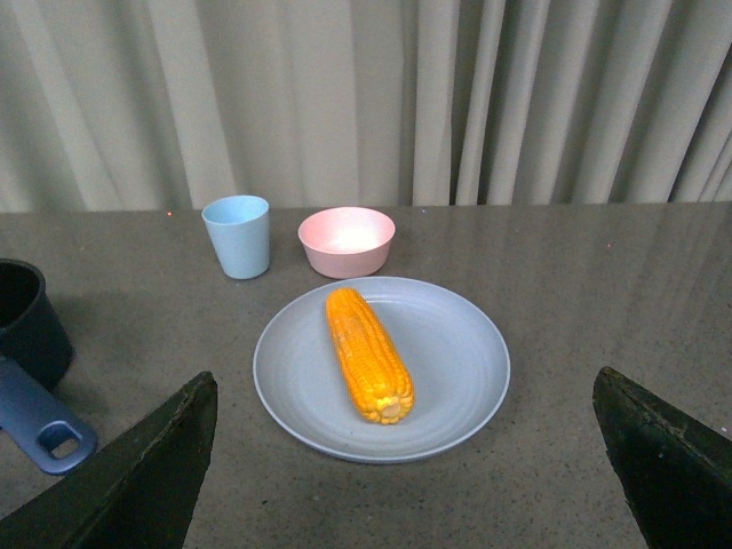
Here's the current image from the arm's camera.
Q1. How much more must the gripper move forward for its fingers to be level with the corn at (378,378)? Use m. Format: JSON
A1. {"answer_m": 0.191}

